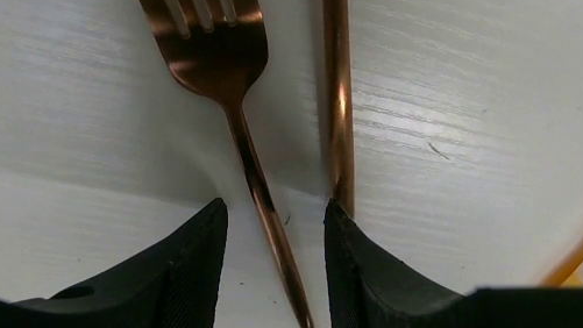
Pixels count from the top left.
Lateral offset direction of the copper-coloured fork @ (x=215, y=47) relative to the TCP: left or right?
Left.
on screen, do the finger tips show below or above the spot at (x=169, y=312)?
Above.
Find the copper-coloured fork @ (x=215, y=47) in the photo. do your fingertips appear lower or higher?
Lower.
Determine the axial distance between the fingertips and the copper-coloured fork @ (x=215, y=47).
1.1 cm.
